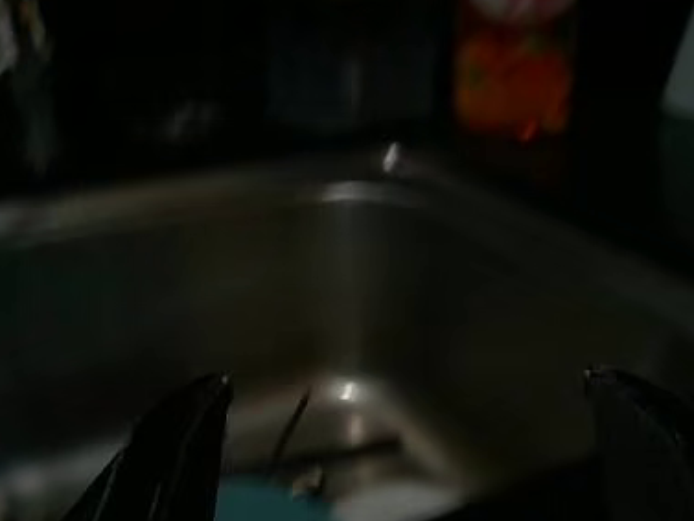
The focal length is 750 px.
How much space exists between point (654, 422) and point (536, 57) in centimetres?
49.1

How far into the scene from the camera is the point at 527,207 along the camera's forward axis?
18.75 inches

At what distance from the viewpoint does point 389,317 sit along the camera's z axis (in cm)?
58.4

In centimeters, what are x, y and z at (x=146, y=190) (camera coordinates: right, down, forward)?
(-14.6, -5.1, 54.3)

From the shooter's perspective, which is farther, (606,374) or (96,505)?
(606,374)

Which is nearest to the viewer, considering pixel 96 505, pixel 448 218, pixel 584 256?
pixel 96 505

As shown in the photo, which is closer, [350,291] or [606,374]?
[606,374]

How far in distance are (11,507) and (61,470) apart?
42mm

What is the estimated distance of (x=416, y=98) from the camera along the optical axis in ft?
2.087

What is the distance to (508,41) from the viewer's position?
53.9 centimetres

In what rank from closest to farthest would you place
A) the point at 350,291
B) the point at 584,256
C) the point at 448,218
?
the point at 584,256
the point at 448,218
the point at 350,291

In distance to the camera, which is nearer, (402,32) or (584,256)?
(584,256)

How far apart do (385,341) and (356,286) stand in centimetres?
5.1

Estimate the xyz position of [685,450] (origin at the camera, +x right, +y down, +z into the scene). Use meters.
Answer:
(0.039, 0.022, 0.084)

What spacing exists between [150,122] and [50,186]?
0.098 m

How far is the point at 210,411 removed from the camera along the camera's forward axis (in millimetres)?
97

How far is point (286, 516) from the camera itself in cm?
45.8

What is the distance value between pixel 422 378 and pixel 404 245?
0.105 meters

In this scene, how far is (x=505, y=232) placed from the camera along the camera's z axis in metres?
0.480

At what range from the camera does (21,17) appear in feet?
1.567

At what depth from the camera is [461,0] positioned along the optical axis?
0.544 meters

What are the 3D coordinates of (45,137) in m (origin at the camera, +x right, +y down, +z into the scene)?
(-0.219, -0.090, 0.542)

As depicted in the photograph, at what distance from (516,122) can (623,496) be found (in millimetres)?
493
